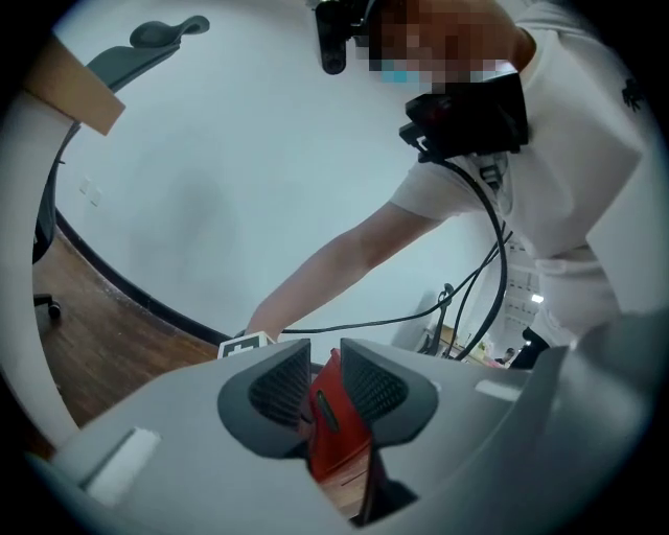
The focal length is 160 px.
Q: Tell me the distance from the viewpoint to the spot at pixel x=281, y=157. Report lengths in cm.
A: about 66.4 centimetres
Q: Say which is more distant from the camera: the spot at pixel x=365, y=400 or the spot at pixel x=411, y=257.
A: the spot at pixel x=411, y=257
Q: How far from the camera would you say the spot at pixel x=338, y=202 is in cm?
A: about 82.4 centimetres
